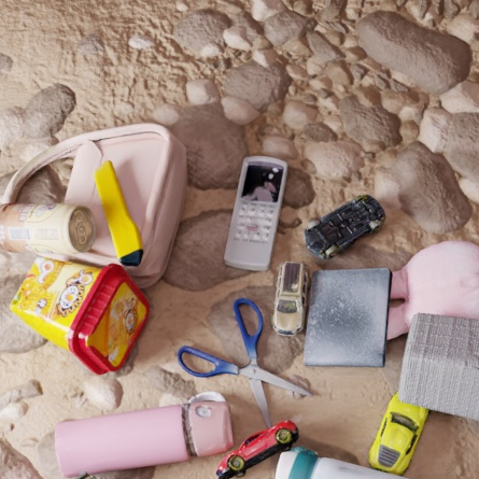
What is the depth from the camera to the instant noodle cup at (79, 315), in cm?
116.1
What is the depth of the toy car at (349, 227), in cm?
120.3
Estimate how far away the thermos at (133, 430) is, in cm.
113.1
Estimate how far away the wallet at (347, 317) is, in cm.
115.7
